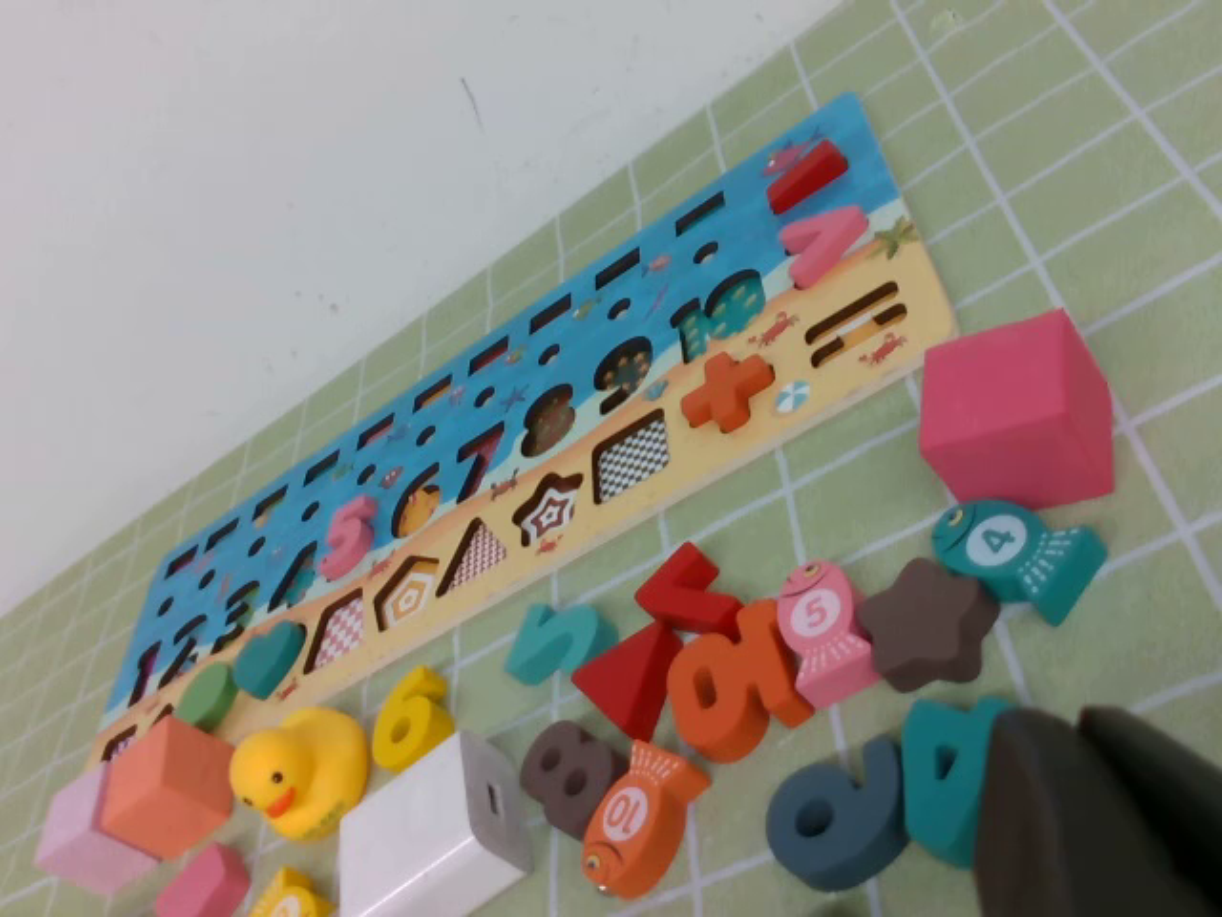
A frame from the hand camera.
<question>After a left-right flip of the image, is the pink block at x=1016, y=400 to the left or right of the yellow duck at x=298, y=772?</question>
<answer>left</answer>
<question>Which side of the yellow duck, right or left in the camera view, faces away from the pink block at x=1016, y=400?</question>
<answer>left</answer>
